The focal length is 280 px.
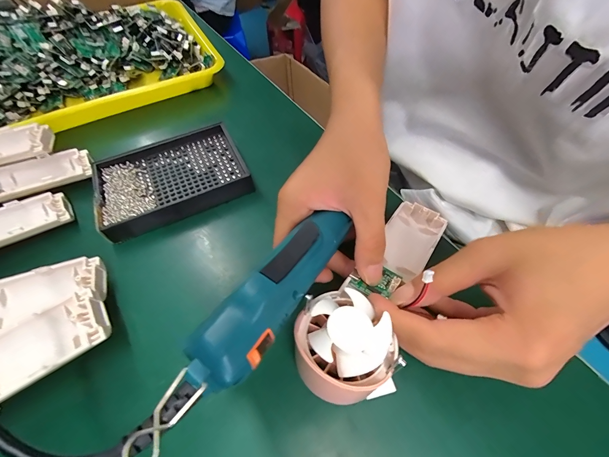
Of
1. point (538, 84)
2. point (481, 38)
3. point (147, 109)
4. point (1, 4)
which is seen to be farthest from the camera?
point (1, 4)

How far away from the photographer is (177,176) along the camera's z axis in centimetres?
27.8

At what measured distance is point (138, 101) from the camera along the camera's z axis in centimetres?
34.2

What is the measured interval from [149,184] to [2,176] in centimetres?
14.4

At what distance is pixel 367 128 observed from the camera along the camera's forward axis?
0.659 feet

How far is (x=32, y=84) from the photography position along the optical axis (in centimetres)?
33.3

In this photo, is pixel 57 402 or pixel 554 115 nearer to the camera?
pixel 57 402

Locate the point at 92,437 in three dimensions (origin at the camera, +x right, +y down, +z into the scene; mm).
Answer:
(-142, 140, 186)

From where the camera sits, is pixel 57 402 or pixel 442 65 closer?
pixel 57 402

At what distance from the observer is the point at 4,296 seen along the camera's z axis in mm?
207

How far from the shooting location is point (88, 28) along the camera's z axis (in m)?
0.367

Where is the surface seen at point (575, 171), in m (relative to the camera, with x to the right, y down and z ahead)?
(0.246, -0.052, 0.253)

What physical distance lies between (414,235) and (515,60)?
0.157 metres

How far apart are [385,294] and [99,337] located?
0.631 feet

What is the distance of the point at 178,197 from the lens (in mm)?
263

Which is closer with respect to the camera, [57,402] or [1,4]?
[57,402]

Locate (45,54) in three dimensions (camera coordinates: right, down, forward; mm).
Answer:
(-317, -214, 341)

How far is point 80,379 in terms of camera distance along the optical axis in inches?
7.97

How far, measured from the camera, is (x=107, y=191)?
0.264 metres

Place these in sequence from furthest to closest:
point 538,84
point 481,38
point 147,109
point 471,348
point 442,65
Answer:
point 147,109, point 442,65, point 481,38, point 538,84, point 471,348

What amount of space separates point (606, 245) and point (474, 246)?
60 mm

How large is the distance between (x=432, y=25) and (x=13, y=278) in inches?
15.84

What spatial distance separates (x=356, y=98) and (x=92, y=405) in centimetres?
29.1
